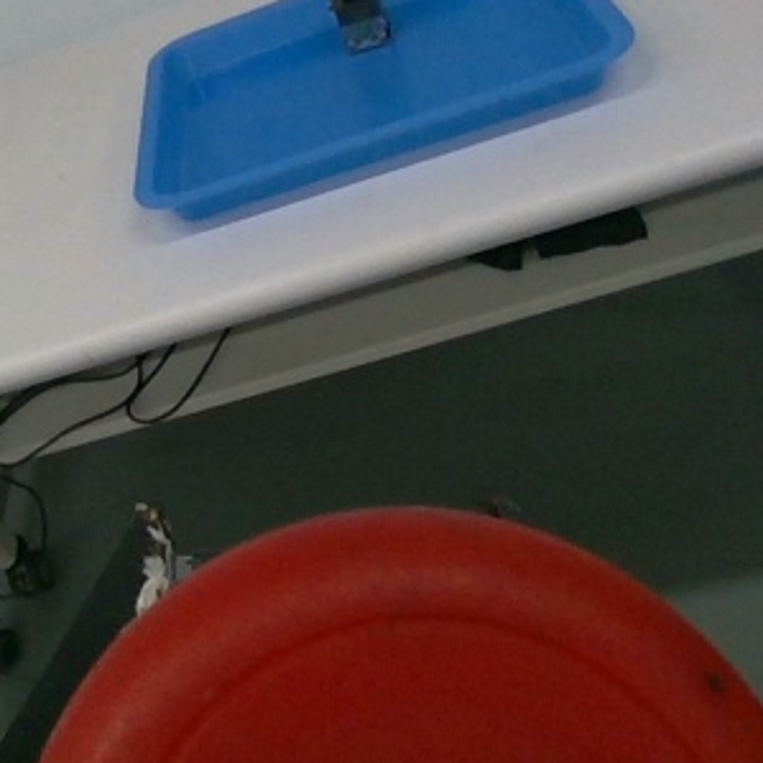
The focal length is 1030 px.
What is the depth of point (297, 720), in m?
0.071
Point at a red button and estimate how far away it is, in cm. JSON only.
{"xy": [417, 718], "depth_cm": 7.1}
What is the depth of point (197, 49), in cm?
84.3
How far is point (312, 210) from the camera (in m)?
0.651
